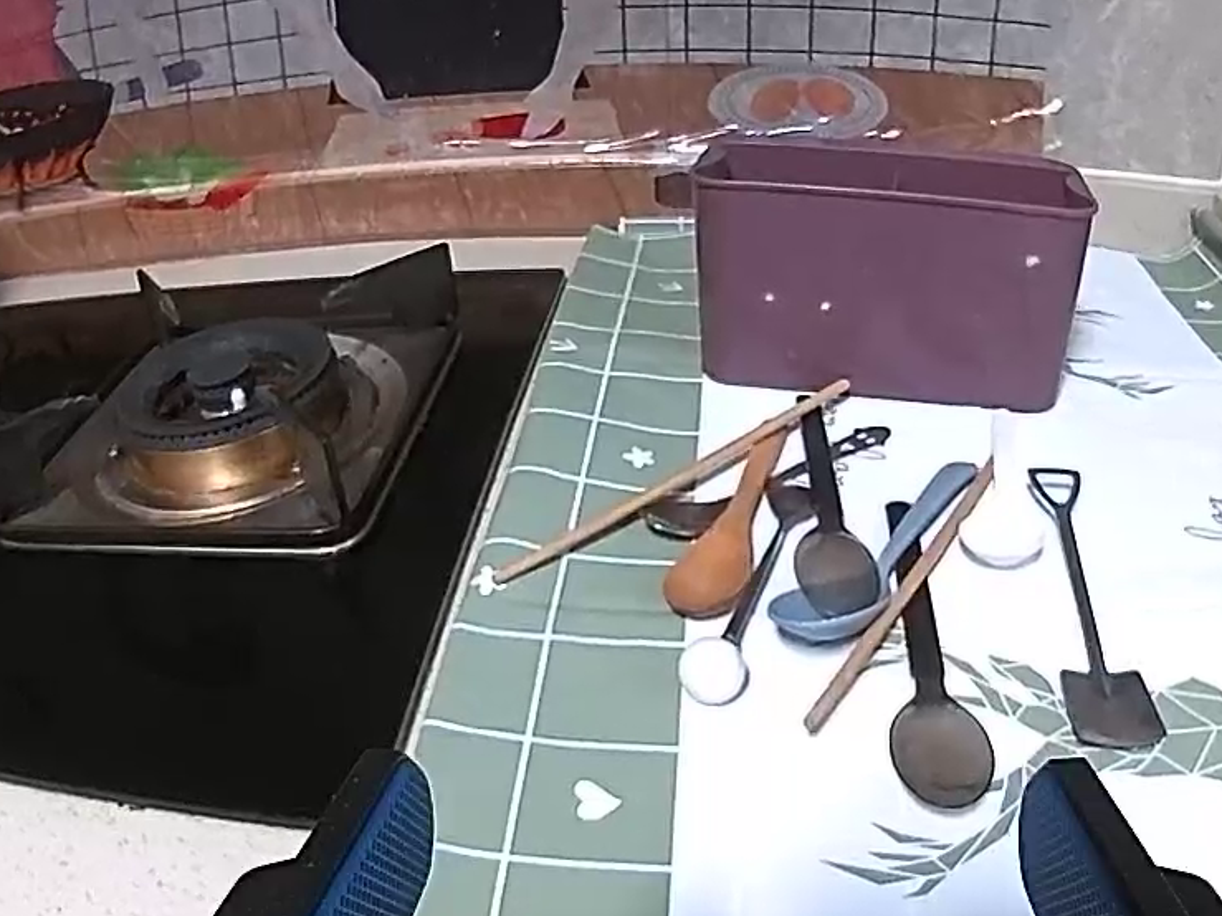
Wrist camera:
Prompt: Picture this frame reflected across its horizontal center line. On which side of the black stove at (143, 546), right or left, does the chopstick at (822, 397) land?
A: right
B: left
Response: A

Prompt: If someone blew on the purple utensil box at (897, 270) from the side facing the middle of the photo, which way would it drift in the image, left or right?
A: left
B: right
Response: B

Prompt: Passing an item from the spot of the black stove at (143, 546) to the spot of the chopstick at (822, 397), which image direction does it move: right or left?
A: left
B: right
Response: B

